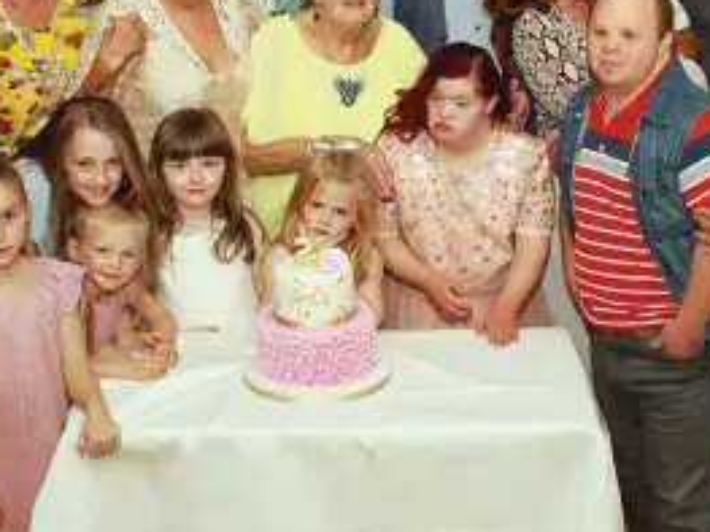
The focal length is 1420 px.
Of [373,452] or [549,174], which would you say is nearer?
[373,452]

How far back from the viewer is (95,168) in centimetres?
263

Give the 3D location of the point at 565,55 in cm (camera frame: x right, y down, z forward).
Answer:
(45, -45, 301)

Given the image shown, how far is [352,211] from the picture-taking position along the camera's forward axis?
268cm

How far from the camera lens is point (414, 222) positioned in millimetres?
2792

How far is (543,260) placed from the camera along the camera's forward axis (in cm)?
273

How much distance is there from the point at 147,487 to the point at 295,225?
603mm

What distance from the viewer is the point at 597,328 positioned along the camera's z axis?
2691 millimetres

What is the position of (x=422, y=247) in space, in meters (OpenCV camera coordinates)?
(0.13, -0.04, 2.81)

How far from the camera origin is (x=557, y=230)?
297 cm

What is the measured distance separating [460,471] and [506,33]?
120cm

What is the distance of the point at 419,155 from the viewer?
9.08 ft

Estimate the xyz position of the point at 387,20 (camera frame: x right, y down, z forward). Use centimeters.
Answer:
(7, -54, 311)

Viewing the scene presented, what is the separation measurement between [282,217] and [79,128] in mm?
481

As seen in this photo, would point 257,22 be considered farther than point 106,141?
Yes

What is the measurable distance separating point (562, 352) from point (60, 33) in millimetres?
1295

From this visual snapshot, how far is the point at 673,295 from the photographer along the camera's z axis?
2.58m

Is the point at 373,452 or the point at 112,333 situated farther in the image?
the point at 112,333

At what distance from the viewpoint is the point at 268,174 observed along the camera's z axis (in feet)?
9.73

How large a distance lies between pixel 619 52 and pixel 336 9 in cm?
66

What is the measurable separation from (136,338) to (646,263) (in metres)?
0.95
